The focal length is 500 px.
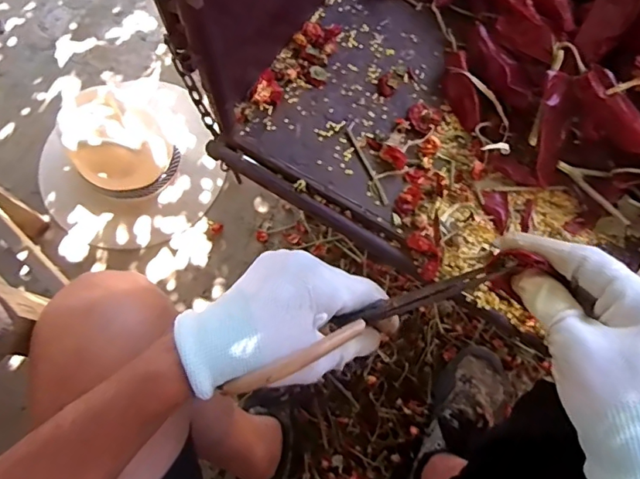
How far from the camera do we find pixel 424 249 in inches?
16.25

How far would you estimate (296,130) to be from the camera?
18.14 inches

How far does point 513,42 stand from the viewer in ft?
1.433

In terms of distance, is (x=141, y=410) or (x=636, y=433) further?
(x=141, y=410)

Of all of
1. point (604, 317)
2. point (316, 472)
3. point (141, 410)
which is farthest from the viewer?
point (316, 472)

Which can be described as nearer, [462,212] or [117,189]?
[462,212]

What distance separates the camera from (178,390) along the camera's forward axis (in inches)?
11.87

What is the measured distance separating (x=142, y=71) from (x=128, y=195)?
27.7cm

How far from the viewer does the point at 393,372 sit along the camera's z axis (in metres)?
0.782

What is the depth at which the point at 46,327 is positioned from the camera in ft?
1.225

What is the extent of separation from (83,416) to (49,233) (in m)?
0.639

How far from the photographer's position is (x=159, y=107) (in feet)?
2.957

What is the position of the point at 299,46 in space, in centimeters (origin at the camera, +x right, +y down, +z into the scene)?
(-2.1, -19.6, 48.4)

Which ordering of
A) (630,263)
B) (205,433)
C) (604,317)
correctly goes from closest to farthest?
(604,317) → (630,263) → (205,433)

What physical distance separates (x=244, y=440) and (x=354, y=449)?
8.26 inches

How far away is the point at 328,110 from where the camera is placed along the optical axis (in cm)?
46.8

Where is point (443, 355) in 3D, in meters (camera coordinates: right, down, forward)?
(0.185, 0.172, 0.774)

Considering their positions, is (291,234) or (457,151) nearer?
(457,151)

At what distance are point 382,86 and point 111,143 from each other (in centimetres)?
47.9

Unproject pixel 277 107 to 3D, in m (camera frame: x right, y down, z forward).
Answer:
(-0.042, -0.129, 0.469)

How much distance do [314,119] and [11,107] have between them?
2.550 ft

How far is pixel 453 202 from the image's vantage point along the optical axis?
428 millimetres

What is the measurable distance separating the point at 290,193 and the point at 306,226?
0.416 metres
